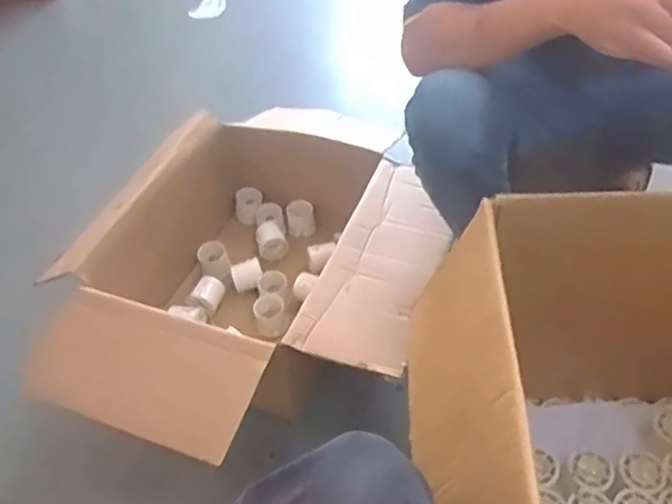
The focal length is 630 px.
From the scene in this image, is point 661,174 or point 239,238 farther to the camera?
point 239,238

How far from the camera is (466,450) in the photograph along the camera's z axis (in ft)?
1.815

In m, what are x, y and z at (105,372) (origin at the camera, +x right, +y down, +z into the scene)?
(-0.332, 0.174, 0.920)

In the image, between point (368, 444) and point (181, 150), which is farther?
point (181, 150)

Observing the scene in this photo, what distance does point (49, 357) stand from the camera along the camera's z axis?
95.5cm

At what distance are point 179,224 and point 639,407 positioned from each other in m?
0.821

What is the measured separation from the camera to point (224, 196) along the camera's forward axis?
4.155ft

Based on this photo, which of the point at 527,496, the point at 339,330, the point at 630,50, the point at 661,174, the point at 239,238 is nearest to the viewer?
the point at 527,496

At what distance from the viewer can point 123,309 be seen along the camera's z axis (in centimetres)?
89.9

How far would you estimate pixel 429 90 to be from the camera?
30.24 inches

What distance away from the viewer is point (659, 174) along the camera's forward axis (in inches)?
41.88

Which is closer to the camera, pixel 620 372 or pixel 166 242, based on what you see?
pixel 620 372

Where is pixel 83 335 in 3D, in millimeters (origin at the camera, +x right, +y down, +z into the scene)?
(-367, 121, 932)

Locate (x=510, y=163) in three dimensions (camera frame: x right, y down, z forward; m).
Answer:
(0.236, -0.120, 0.850)

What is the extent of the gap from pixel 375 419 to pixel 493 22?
64.9cm

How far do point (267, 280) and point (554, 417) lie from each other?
1.704ft

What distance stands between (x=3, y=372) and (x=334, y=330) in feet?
3.000

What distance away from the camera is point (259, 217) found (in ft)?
4.027

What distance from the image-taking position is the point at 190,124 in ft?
3.751

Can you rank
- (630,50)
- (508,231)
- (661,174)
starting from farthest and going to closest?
1. (661,174)
2. (508,231)
3. (630,50)

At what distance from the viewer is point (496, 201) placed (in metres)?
0.654

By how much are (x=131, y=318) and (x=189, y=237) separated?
33.2 centimetres

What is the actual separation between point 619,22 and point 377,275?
1.511ft
